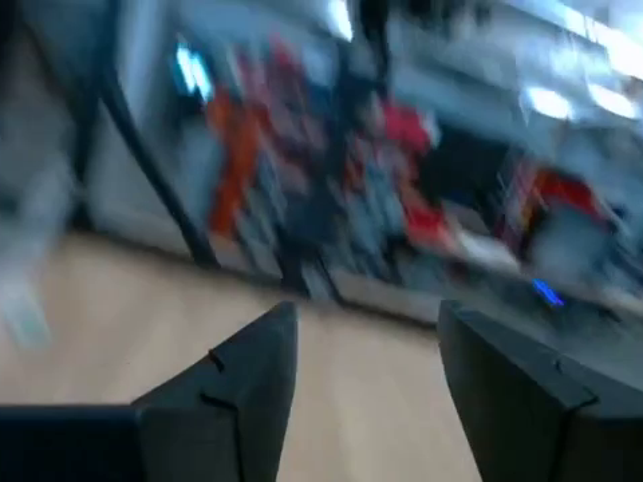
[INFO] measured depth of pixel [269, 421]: 77 mm
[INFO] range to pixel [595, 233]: 2424 mm
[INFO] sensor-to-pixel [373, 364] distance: 600 mm
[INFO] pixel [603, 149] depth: 3543 mm
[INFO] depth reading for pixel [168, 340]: 488 mm
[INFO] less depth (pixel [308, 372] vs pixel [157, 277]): pixel [308, 372]
